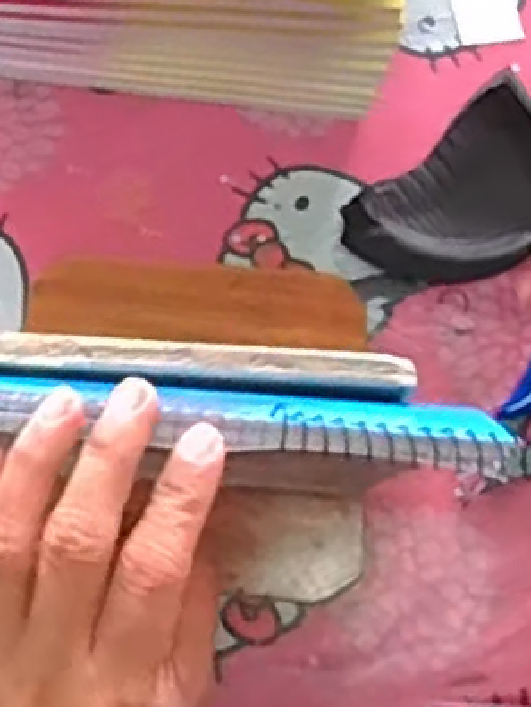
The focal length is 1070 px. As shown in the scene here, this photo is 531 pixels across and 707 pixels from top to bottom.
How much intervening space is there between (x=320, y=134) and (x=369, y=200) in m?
0.046

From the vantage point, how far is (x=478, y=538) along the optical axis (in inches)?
18.27

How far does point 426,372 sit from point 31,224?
188 millimetres

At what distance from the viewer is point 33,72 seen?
487mm

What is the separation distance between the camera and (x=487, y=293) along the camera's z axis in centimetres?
48.6

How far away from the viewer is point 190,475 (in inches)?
11.92

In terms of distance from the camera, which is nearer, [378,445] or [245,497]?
[378,445]

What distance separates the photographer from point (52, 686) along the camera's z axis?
286 mm

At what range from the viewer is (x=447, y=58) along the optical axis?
1.678ft

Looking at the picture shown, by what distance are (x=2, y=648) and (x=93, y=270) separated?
0.216 metres

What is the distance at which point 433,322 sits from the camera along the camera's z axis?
0.484 metres

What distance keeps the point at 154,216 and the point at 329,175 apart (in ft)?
0.273

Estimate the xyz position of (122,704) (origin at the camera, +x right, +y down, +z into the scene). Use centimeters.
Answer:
(-3.7, 8.8, 28.5)

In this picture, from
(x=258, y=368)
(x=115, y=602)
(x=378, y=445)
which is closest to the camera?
(x=115, y=602)

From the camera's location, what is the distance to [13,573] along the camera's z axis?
0.939 feet

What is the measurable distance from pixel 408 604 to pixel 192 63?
252mm

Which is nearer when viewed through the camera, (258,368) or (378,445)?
(378,445)

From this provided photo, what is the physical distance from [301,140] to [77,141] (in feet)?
0.344

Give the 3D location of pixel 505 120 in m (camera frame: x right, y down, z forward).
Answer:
(0.107, -0.104, 0.476)

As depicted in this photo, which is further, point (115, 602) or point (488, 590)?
point (488, 590)

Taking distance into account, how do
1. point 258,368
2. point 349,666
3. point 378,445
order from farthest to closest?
point 349,666, point 258,368, point 378,445

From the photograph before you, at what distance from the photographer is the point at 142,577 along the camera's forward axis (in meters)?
0.289

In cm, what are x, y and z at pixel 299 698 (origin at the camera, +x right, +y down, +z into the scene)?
(1.2, 13.4, 44.9)
